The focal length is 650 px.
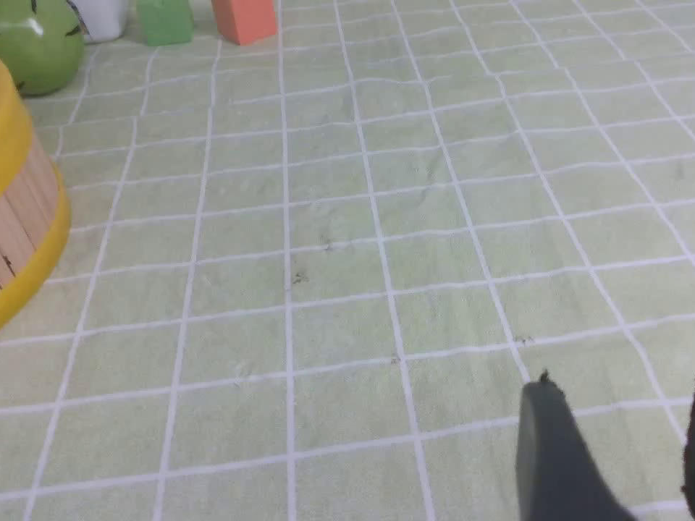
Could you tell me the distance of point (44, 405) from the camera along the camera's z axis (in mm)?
289

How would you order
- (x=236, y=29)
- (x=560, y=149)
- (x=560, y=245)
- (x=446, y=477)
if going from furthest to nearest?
1. (x=236, y=29)
2. (x=560, y=149)
3. (x=560, y=245)
4. (x=446, y=477)

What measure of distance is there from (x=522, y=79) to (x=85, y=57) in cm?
35.2

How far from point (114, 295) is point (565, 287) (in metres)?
0.225

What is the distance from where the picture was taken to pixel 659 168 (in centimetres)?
37.8

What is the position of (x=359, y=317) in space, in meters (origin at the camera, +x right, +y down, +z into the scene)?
(0.006, 0.027, 0.312)

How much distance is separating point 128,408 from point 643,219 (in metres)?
0.272

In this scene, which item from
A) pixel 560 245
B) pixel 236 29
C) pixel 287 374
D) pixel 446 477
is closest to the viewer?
pixel 446 477

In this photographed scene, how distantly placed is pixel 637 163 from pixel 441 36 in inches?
8.32

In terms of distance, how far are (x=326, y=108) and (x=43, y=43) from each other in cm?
20.3

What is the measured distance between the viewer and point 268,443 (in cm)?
26.5

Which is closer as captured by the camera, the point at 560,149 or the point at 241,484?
the point at 241,484

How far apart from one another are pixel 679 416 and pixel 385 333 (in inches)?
4.94

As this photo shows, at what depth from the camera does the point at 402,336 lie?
30.0 centimetres

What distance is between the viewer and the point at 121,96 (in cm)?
49.3

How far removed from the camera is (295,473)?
0.254 metres

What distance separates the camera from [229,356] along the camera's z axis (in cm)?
30.0

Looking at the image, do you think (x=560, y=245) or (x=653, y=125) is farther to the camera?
(x=653, y=125)

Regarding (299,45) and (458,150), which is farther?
(299,45)

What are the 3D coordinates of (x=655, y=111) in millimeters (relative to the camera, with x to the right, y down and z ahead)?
(198, -96, 422)

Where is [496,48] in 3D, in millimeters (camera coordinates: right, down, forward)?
(114, -162, 502)

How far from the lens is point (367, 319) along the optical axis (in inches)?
12.23

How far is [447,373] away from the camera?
0.283 meters
